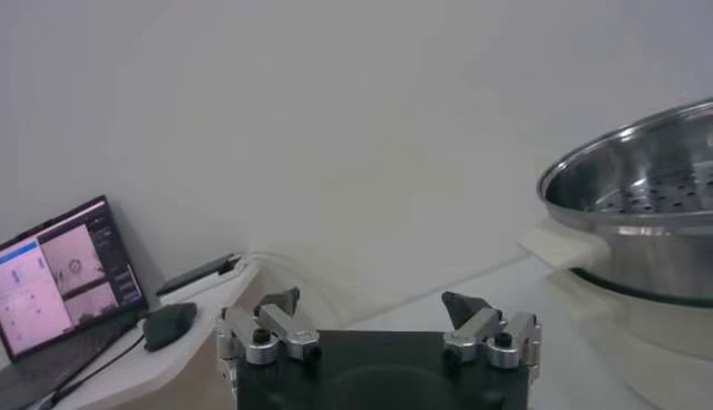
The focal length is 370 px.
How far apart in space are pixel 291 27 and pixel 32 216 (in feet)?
2.242

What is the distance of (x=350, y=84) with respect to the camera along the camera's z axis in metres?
0.656

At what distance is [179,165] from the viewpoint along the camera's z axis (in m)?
0.720

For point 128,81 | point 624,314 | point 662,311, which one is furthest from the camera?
point 128,81

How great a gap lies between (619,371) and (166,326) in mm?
566

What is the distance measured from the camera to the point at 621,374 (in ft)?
1.265

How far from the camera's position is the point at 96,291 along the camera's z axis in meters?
0.752

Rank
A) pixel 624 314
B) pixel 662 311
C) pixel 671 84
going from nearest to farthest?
pixel 662 311, pixel 624 314, pixel 671 84

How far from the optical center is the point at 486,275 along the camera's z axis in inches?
27.89

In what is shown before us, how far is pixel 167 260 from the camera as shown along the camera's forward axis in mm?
777

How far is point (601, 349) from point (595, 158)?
22.6 centimetres

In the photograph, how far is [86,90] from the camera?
27.46 inches

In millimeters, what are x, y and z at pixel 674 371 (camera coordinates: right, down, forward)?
(276, 143, 316)

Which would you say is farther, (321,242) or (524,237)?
(321,242)

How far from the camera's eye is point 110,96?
0.696 meters

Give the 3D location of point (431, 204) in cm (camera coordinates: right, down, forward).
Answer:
(14.0, -0.4, 70.0)

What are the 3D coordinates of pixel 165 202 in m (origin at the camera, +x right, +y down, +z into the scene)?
(-0.393, -0.009, 0.743)

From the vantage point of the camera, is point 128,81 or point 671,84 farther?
point 128,81

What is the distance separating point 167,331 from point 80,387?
13.5 centimetres

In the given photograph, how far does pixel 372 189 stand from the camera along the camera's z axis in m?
0.702

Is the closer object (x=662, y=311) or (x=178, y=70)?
(x=662, y=311)

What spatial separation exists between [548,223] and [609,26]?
1.426 ft

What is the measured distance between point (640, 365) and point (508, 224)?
1.212 feet
